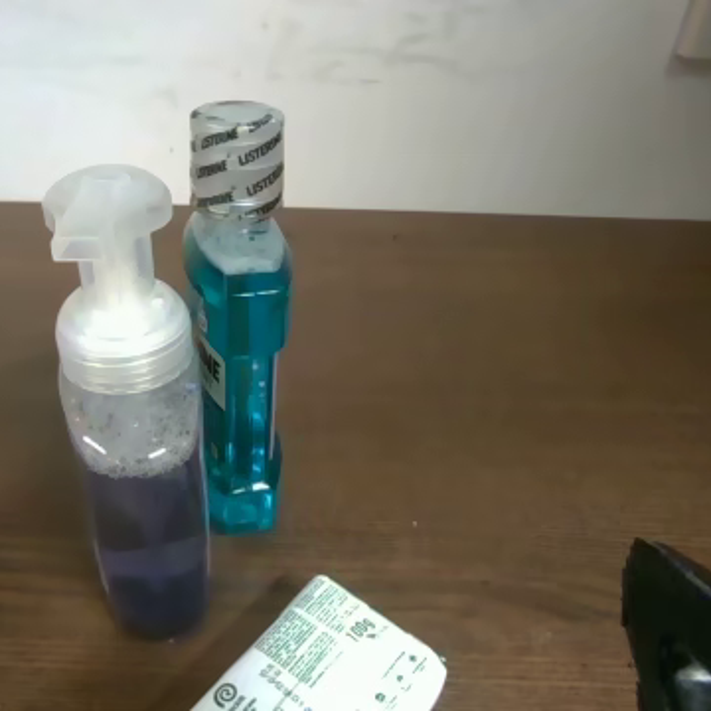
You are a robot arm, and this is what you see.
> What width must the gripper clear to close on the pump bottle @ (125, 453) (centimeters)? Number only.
4.2
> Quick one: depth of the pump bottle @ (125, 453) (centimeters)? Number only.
18.9
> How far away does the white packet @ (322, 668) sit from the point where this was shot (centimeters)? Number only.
20.5
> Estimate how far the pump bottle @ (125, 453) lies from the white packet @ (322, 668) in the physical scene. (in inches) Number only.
3.7
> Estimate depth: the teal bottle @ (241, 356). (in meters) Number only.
0.227
